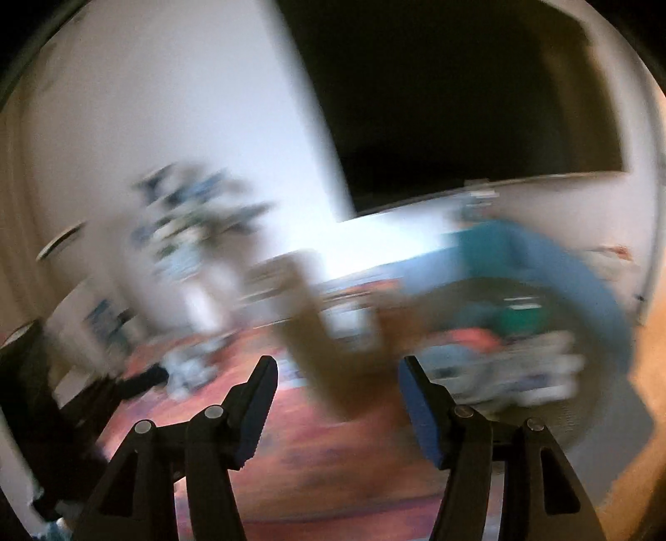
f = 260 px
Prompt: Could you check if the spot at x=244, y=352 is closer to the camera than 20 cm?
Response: no

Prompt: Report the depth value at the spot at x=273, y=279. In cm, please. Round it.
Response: 19

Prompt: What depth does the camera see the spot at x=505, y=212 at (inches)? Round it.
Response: 20

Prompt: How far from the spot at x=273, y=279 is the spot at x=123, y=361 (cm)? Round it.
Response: 77

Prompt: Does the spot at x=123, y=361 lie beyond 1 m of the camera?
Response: no

